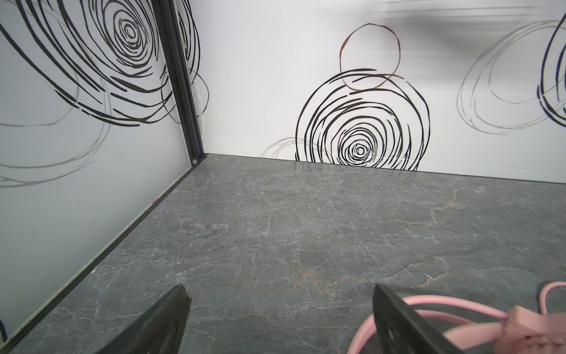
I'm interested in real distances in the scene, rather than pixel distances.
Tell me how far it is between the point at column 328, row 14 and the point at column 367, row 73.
13.6 centimetres
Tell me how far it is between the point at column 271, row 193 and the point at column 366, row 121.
28.7 centimetres
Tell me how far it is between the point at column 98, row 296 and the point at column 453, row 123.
67.6 centimetres
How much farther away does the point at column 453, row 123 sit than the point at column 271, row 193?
6.7 centimetres
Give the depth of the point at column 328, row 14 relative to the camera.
38.8 centimetres
